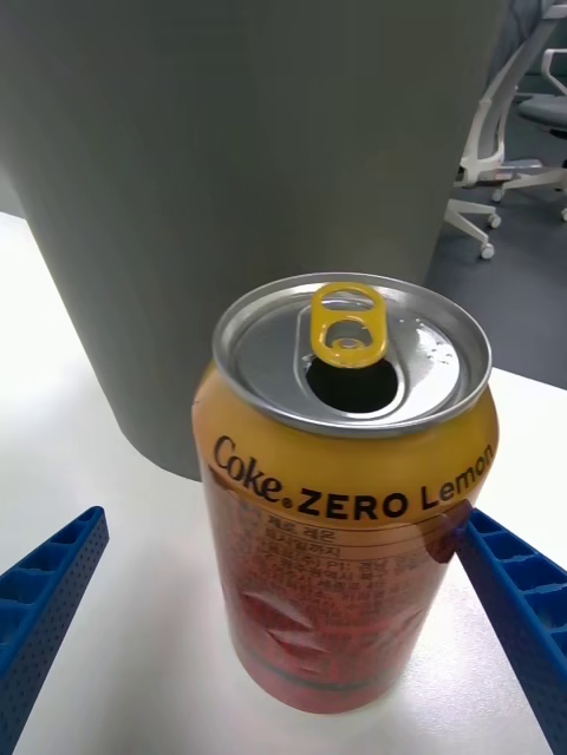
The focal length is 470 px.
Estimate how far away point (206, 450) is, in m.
0.094
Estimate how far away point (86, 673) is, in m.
0.157
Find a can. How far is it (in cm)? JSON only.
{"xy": [339, 460], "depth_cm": 8.0}
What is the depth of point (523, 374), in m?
1.347
